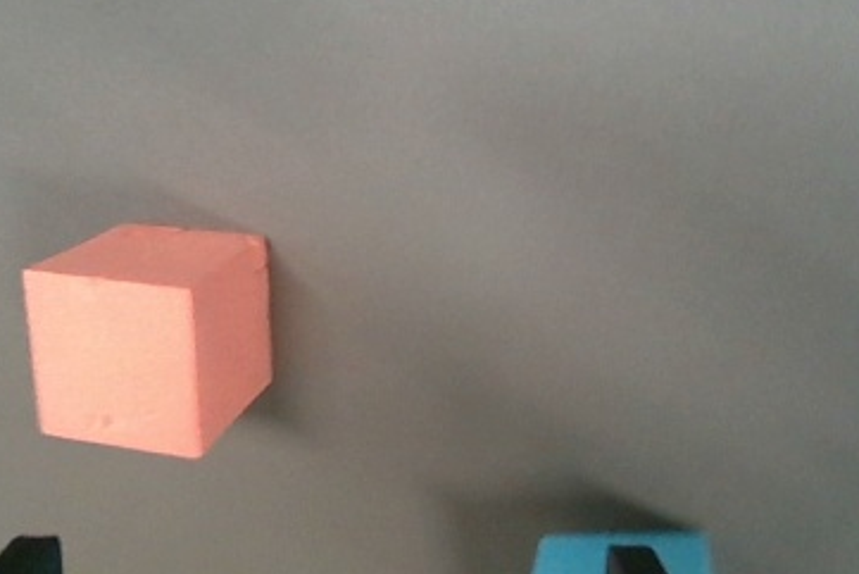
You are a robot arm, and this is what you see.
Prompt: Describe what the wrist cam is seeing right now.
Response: A salmon-pink cube sits on a plain grey surface on the left side of the view. Part of a blue object shows at the bottom edge, with a dark gripper tip in front of it. Another dark gripper tip is in the bottom left corner.

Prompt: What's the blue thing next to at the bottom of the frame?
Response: It's right by one of the dark gripper tips, which overlaps it in the view.

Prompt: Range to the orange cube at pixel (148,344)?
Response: 11.5 inches.

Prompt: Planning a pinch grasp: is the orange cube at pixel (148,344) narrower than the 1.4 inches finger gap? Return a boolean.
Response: False

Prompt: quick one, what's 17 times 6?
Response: 102

